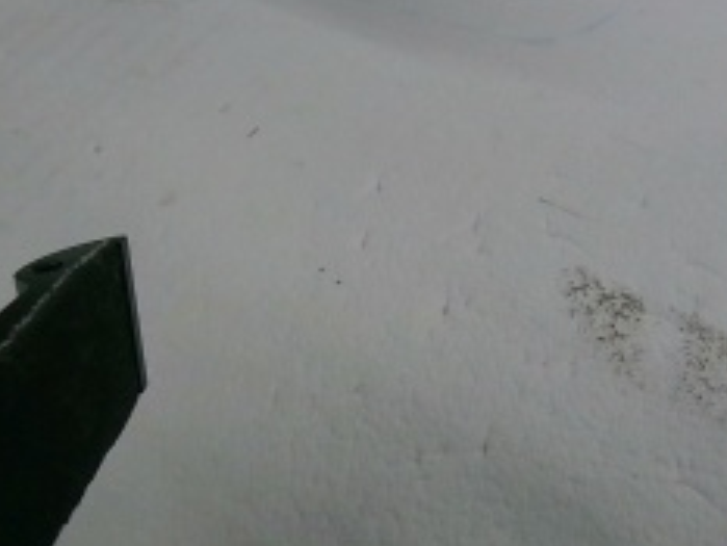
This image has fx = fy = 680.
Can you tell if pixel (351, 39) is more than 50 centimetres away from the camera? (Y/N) N.
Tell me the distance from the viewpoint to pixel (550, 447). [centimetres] Approx. 13.7 centimetres.
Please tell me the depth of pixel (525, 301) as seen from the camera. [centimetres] Approx. 15.8 centimetres.
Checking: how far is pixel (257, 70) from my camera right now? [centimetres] Approx. 21.2 centimetres.
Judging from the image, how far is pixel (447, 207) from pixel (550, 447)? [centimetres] Approx. 6.7 centimetres.
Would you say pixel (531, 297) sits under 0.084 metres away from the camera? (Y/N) N.
